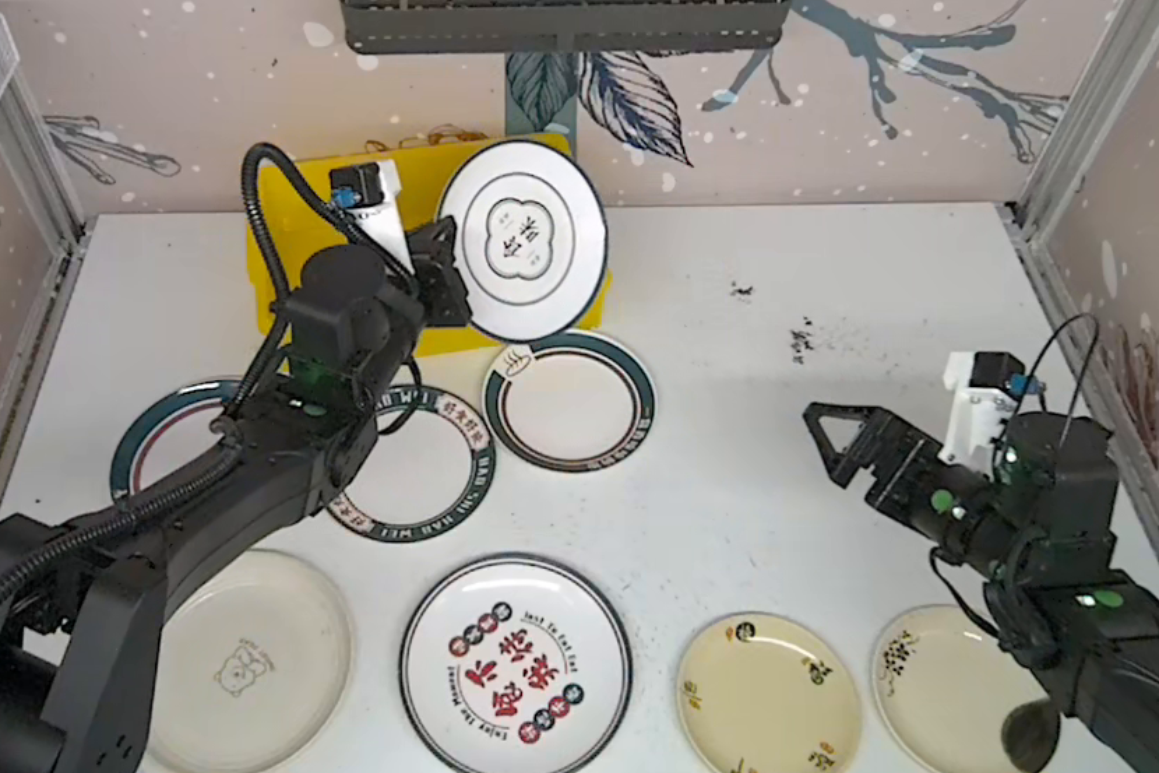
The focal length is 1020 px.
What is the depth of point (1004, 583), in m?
0.64
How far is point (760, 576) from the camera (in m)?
0.95
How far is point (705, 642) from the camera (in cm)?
88.7
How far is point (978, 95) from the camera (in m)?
1.18
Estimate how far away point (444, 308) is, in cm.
79.3
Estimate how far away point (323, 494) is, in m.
0.67
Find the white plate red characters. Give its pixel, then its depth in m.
(515, 670), 0.878 m
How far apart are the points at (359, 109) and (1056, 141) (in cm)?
82.8
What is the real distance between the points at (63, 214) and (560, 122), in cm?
62.4
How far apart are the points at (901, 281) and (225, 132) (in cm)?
81.8
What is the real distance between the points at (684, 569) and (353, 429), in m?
0.41
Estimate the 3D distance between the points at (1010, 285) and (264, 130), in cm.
89.5
